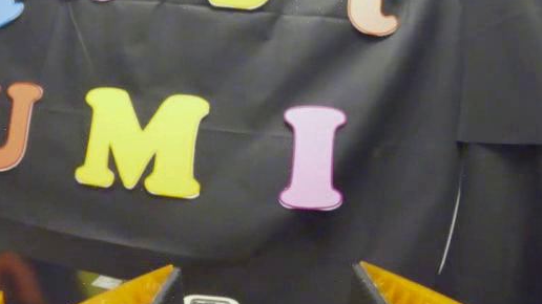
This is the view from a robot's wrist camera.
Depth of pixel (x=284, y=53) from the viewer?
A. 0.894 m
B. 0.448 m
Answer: A. 0.894 m
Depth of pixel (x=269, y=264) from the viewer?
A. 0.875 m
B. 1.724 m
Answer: A. 0.875 m
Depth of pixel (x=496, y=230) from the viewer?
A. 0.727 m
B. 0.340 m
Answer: A. 0.727 m
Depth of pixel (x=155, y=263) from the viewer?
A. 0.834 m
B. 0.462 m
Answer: A. 0.834 m
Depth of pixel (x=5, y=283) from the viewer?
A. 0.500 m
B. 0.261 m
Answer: A. 0.500 m
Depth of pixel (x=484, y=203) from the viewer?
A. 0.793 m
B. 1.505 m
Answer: A. 0.793 m
